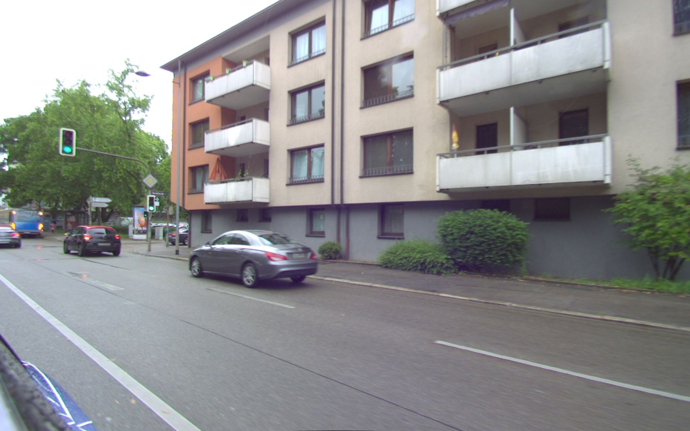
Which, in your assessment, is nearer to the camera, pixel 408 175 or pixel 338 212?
pixel 408 175

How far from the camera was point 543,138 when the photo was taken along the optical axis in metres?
11.3

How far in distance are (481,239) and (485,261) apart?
0.68 metres

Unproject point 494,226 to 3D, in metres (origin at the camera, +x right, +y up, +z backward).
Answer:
(4.31, -0.34, -9.99)

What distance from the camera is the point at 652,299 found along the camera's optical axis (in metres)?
7.44

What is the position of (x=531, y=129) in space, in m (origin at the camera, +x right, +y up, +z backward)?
(6.14, 2.62, -11.47)

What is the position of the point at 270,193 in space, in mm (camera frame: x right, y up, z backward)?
(-3409, 1011, -17702)

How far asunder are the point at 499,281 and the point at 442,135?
5.12 meters

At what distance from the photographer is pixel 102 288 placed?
8.31 meters

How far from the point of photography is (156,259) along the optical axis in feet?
58.8

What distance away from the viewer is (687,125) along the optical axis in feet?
29.5

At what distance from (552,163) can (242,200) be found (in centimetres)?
1322

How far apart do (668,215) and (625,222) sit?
1710mm

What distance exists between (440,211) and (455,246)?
7.23 feet

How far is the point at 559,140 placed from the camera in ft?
30.5

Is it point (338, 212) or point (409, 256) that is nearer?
point (409, 256)

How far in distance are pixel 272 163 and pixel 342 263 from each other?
660 centimetres

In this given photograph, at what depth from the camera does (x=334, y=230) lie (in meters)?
15.6

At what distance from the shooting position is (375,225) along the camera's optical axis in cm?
1436

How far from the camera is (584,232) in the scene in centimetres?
1005

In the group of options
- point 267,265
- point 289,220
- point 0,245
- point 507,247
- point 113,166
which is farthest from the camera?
point 113,166

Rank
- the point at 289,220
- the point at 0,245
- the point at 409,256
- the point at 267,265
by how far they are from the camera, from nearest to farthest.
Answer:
the point at 267,265 → the point at 409,256 → the point at 289,220 → the point at 0,245

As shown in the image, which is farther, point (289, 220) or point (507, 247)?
point (289, 220)
